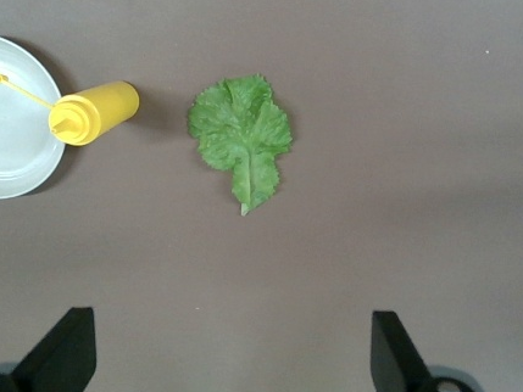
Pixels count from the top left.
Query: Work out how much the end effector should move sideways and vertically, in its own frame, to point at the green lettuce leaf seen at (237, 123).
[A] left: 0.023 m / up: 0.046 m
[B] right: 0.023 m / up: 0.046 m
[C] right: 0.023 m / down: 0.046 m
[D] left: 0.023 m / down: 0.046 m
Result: [A]
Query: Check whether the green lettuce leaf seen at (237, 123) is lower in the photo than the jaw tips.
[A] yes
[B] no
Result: [B]
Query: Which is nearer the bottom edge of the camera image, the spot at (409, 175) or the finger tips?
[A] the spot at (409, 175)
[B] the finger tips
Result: [B]
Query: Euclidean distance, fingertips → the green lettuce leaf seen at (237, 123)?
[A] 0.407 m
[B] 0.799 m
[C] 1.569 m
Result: [A]
